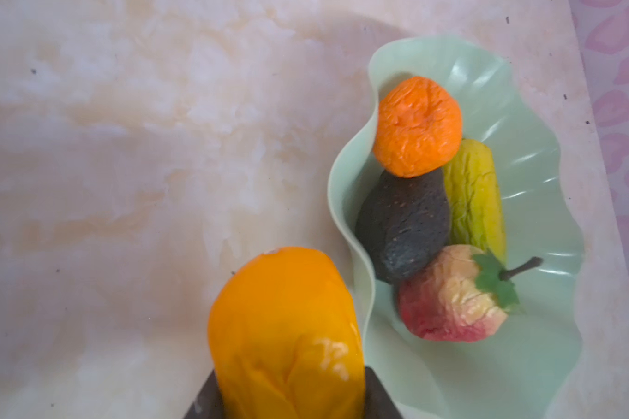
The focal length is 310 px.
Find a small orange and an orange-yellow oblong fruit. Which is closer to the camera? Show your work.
Small orange: at (419, 112), depth: about 16.5 cm
Orange-yellow oblong fruit: at (283, 329), depth: about 7.6 cm
Depths: 7.6 < 16.5
Answer: orange-yellow oblong fruit
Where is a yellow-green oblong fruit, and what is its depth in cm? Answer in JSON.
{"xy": [471, 179], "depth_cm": 21.2}
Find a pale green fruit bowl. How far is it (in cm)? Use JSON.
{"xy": [489, 385], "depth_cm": 19.4}
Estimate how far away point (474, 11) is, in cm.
34.3
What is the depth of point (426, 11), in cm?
29.7
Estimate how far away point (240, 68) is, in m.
0.190
